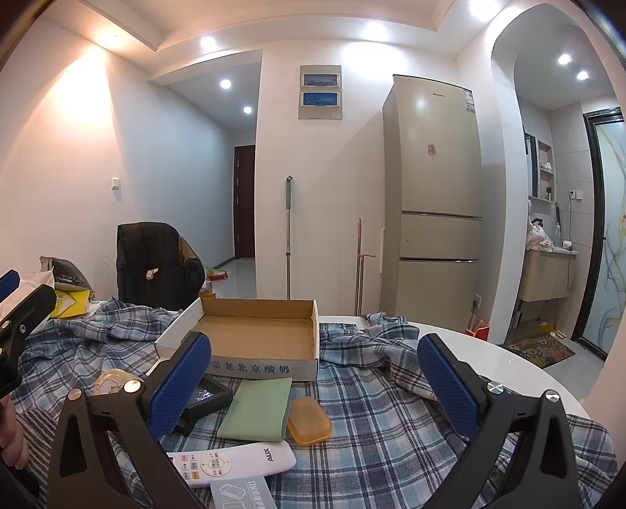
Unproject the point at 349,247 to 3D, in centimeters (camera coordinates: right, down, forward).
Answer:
(26.0, -5.3, 171.9)

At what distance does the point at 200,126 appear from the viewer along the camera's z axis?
113.45 inches

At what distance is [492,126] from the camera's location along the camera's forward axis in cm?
117.3

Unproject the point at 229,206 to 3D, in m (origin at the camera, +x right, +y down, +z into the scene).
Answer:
(-1.505, -0.871, 4.175)

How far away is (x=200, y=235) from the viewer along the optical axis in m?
3.201

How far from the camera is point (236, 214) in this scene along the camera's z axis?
171.21 inches

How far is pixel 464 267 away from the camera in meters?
1.210

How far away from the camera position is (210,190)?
11.307ft

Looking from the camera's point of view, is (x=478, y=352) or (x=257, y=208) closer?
(x=478, y=352)

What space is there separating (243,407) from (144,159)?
8.350ft

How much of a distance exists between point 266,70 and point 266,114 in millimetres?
433

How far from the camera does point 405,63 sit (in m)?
1.435

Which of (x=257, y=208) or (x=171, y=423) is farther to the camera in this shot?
(x=257, y=208)

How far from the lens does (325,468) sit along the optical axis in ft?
0.521

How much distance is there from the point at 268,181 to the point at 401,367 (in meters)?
1.625

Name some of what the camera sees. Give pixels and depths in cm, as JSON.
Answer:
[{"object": "white AUX remote", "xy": [234, 463], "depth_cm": 14.5}, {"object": "rumpled blue plaid cloth", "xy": [373, 427], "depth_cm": 20.9}, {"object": "round white table", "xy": [509, 365], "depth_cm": 27.3}, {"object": "orange soap case", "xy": [310, 421], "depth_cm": 20.5}, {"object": "open cardboard box", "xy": [258, 336], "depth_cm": 39.9}]

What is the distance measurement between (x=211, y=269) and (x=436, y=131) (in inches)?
130.36

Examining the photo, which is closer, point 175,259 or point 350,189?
point 175,259
